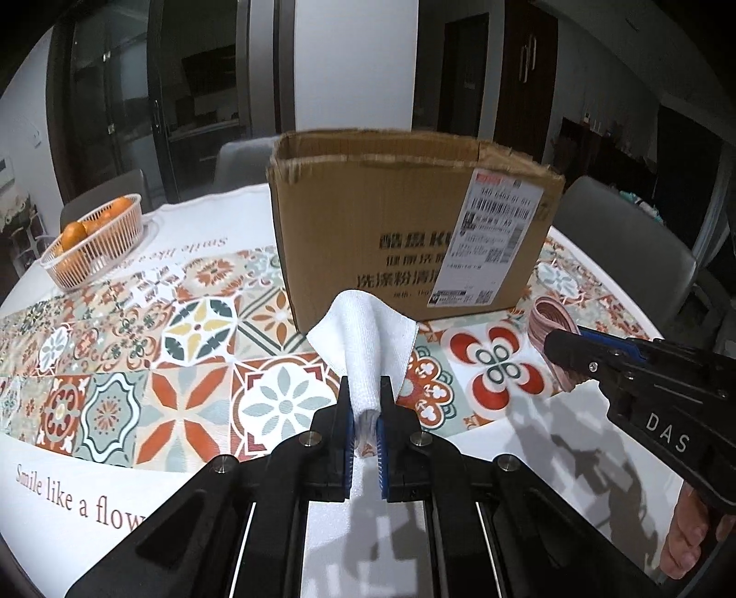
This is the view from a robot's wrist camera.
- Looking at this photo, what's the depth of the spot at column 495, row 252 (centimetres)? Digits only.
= 21.6
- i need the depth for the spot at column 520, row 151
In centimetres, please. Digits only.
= 205.6
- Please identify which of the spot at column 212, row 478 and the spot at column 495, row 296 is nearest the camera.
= spot at column 212, row 478
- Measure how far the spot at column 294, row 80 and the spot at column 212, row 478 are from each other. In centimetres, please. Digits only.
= 145.0
